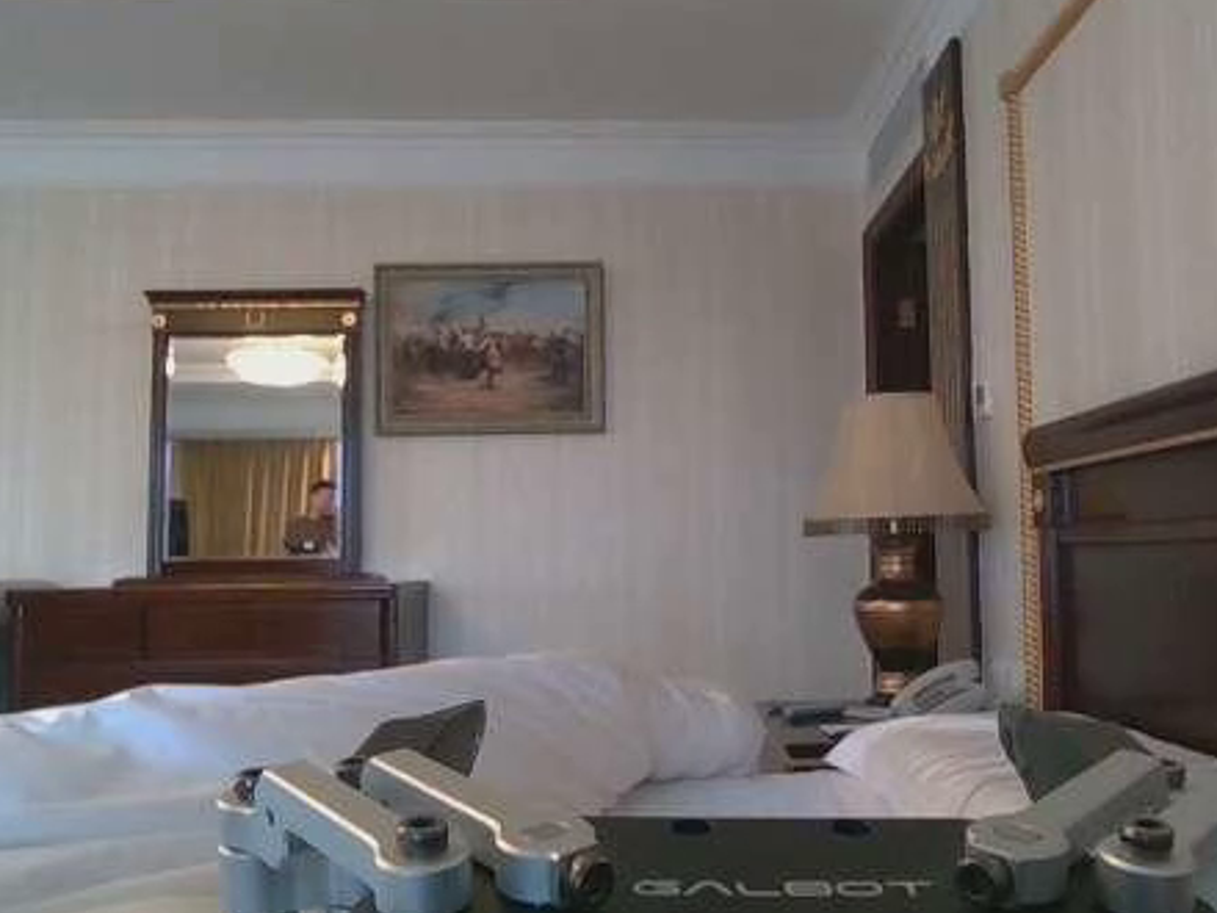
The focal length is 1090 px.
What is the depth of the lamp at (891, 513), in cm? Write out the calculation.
Real size ≈ 51.4 cm
Endpoints: (846, 410), (940, 623)
Apparent size = √((940 − 846)² + (623 − 410)²) = 233 px
Depth = focal length × real size ÷ apparent size = 1090 × 51.4 ÷ 233 = 240.5 cm
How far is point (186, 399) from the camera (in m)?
3.512
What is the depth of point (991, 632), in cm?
239.5
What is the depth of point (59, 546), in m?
3.478
